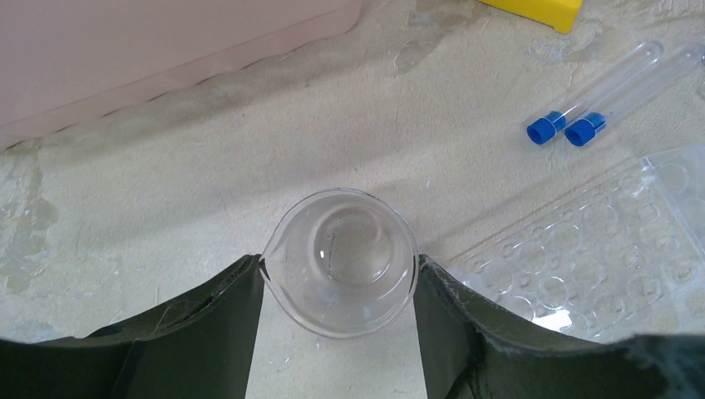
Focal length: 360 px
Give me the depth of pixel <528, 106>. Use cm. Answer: 20.3cm
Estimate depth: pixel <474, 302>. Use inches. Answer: 3.7in
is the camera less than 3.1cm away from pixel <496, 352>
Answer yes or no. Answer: no
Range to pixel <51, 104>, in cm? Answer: 17.2cm
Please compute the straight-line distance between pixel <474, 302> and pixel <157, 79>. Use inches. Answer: 7.3in
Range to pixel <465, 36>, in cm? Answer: 20.6cm
